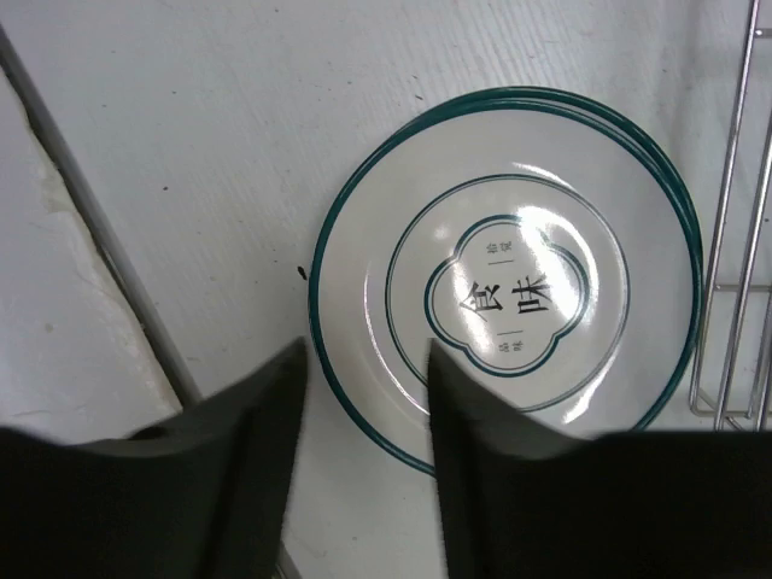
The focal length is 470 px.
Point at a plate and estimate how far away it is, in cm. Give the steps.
Pixel: (519, 229)
Edge pixels: (310, 312), (699, 230)
Apparent span = √((699 − 310)² + (312 − 230)²) = 398 px
Physical span ≈ 20.1 cm
Depth = focal length × physical span ÷ apparent span = 470 × 20.1 ÷ 398 = 23.7 cm
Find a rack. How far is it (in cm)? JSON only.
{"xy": [752, 416], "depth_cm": 25.4}
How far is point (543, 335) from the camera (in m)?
0.248
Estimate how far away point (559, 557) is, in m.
0.048
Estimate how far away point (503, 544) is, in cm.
6.4
